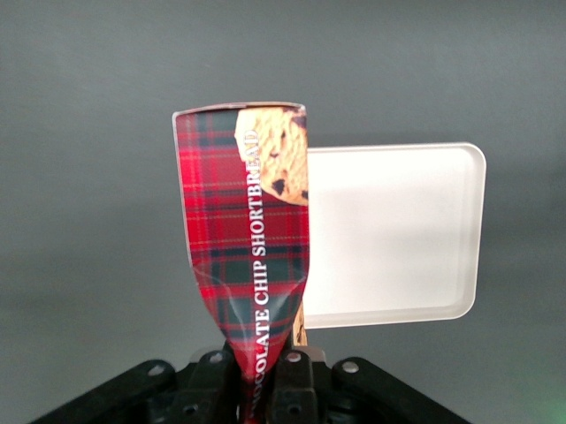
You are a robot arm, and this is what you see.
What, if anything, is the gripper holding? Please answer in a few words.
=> A chocolate chip shortbread package
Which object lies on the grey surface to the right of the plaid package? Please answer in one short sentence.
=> A white tray lies on the grey surface to the right of the plaid package.
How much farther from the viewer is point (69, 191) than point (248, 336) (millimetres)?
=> 366
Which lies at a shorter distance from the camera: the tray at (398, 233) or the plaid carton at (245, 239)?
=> plaid carton
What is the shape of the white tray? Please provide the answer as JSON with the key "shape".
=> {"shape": "rectangle with rounded corners"}
